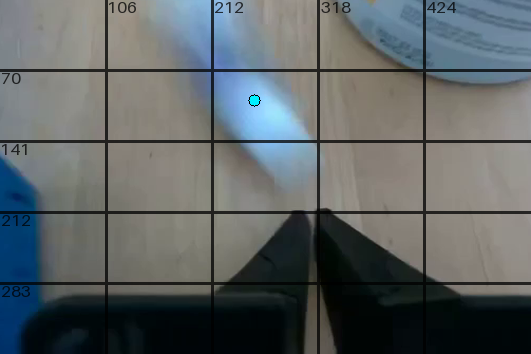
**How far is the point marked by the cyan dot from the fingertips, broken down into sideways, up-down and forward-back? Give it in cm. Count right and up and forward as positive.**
-1.7, 3.7, 1.5

